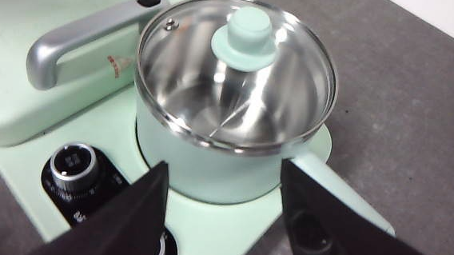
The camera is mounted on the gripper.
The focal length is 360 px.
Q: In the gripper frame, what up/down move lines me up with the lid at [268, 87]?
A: down: 2 in
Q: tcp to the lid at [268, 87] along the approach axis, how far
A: 8 in
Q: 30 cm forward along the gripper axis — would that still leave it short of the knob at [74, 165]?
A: nope
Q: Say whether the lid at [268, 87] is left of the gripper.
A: nope
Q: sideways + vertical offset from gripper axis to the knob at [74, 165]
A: left: 5 in, down: 3 in
